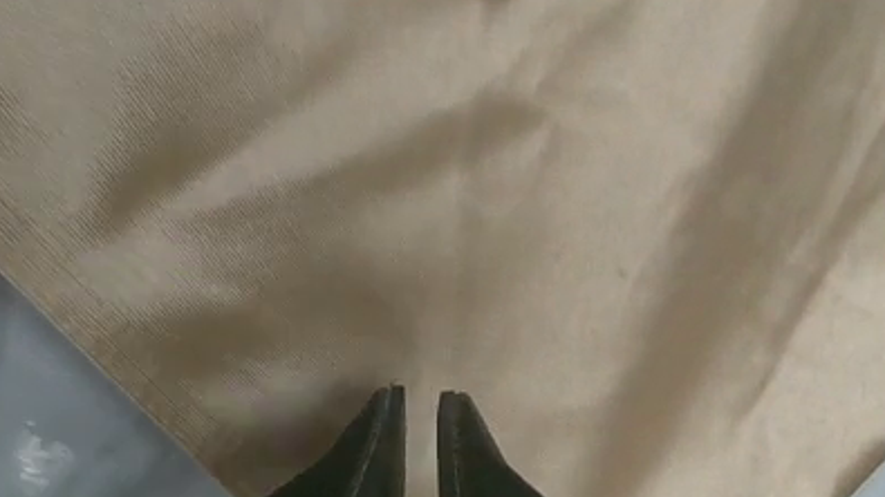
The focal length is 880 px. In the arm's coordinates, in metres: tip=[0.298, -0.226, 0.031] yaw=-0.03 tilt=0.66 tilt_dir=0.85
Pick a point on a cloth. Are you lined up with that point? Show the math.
Cloth: pixel (520, 86)
Spot straight below the gripper: (396, 383)
Gap right in the image: about 0.023 m
Gap up in the image: about 0.051 m
Image right, in the arm's axes = (cos(yaw), sin(yaw)) = (cos(-0.03), sin(-0.03)) = (1.000, -0.030)
Image up, in the arm's axes = (-sin(yaw), cos(yaw)) = (0.030, 1.000)
Move = gap right * image right + gap up * image up = 0.023 * (1.000, -0.030) + 0.051 * (0.030, 1.000) = (0.025, 0.050) m
New position = tip + move = (0.298, -0.226) + (0.025, 0.050) = (0.323, -0.176) m
Length of the move = sqrt(0.025^2 + 0.050^2) = 0.056 m
Lined up (within 0.02 m)? 0.056 >= 0.02, so no
